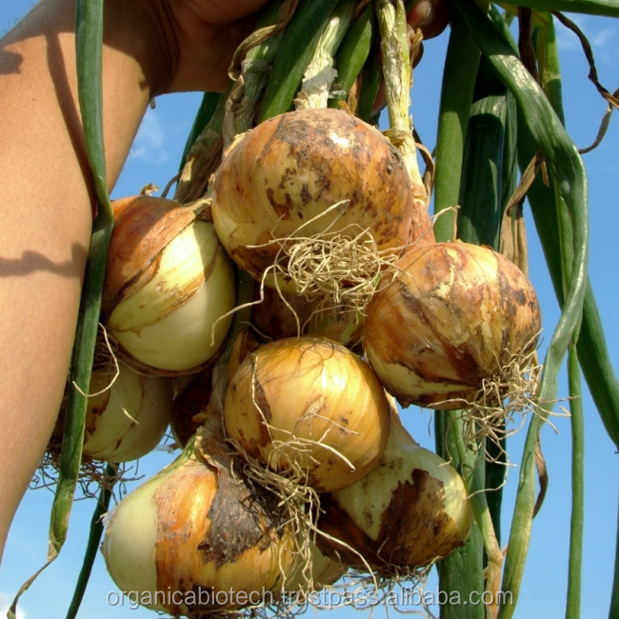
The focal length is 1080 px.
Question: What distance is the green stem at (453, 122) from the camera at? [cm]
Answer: 53.2

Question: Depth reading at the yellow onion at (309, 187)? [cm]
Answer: 42.8

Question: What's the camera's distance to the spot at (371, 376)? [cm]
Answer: 45.3

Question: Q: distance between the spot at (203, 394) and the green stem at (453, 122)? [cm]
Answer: 18.1

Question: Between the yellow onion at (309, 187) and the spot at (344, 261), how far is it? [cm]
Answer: 3.8

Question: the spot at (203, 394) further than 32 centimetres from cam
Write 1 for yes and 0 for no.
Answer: 1

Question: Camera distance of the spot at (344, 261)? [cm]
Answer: 44.8

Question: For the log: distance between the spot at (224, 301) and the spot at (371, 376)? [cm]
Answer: 7.5

